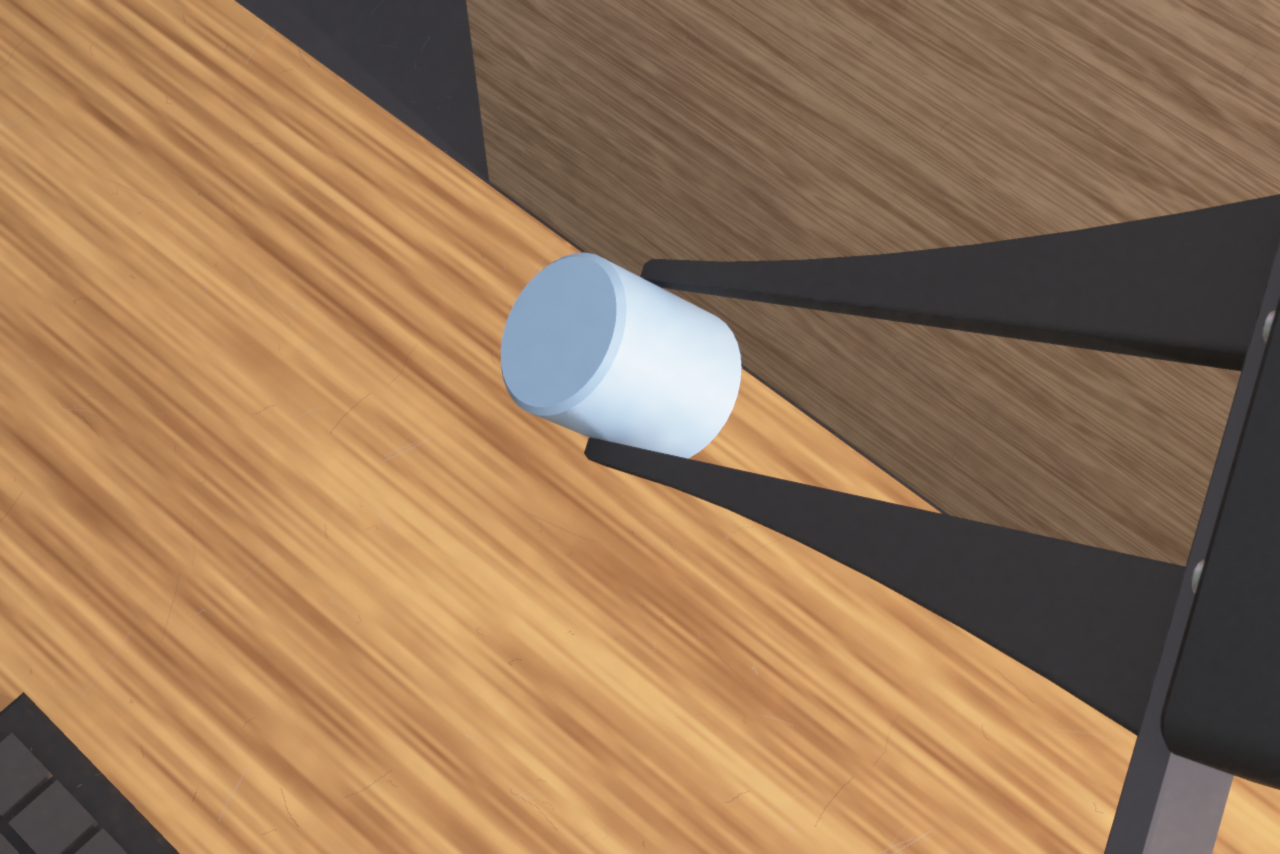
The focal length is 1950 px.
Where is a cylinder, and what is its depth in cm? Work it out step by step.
Position in the image: (619, 358)
Edge pixels: (512, 308), (728, 416)
Apparent size = √((728 - 512)² + (416 - 308)²) = 241 px
True size ≈ 4.3 cm
Distance from the camera = focal length · true size / apparent size = 1950 · 4.3 / 241 = 34.8 cm
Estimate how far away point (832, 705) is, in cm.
53.6
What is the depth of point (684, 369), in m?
0.34
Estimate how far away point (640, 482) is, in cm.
57.0
